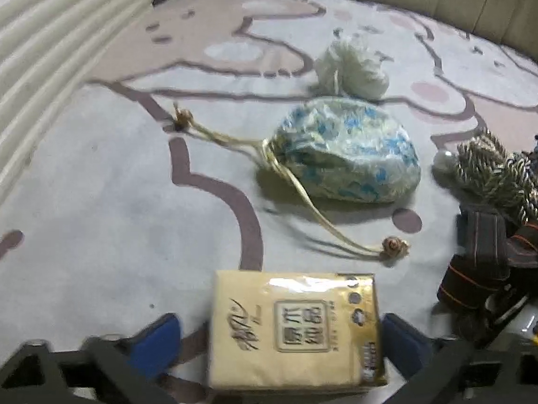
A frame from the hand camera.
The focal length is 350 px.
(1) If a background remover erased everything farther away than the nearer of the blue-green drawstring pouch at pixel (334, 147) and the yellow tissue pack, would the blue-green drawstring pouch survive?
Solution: no
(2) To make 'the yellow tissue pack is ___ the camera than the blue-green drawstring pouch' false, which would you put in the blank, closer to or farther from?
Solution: farther from
